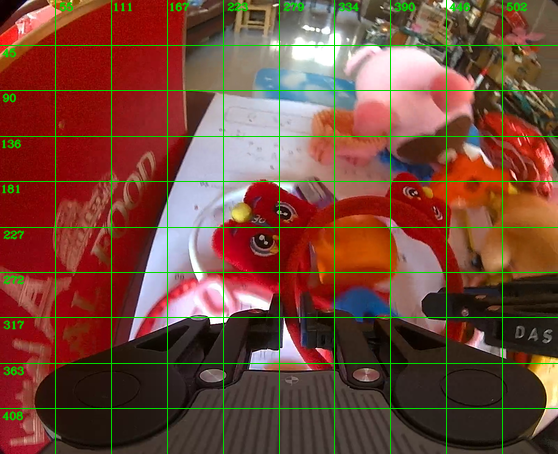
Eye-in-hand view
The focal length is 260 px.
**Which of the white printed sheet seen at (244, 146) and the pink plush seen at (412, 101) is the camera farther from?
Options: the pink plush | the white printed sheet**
the white printed sheet

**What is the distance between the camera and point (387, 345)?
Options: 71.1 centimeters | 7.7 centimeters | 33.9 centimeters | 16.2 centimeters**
7.7 centimeters

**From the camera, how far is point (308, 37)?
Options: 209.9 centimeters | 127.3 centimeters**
209.9 centimeters

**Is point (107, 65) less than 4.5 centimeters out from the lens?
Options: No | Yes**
No

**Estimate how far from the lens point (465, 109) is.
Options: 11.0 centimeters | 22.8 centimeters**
22.8 centimeters

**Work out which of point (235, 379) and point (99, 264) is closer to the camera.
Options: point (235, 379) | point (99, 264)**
point (235, 379)

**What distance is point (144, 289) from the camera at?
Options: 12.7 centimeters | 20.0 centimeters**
20.0 centimeters

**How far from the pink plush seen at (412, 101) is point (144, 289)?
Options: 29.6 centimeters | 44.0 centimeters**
29.6 centimeters

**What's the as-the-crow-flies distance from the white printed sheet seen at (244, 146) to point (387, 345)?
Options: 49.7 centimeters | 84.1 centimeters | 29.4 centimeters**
29.4 centimeters

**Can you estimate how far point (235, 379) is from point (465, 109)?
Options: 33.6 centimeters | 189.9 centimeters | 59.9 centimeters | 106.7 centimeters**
33.6 centimeters

